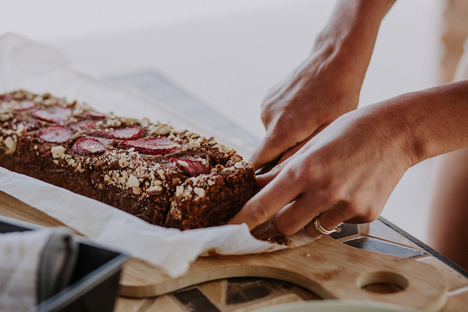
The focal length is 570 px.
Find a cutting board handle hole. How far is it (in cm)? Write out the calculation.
Position in the image: (382, 281)
Opposite edges: (356, 280), (407, 283)
Size in the image = √((407 − 356)² + (283 − 280)²) = 51 px
Physical size ≈ 3.1 cm
Depth = focal length × physical size / size in the image = 570 × 3.1 / 51 = 34.6 cm
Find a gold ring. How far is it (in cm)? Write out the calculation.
Position in the image: (321, 228)
Opposite edges: (312, 221), (339, 232)
Size in the image = √((339 − 312)² + (232 − 221)²) = 29 px
Physical size ≈ 1.9 cm
Depth = focal length × physical size / size in the image = 570 × 1.9 / 29 = 37.3 cm
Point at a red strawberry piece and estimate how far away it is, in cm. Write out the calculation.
Position in the image: (151, 145)
Opposite edges: (118, 144), (179, 146)
Size in the image = √((179 − 118)² + (146 − 144)²) = 61 px
Physical size ≈ 4.5 cm
Depth = focal length × physical size / size in the image = 570 × 4.5 / 61 = 42.0 cm
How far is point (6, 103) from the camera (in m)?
0.508
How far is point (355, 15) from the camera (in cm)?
45.4
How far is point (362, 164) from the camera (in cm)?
34.5
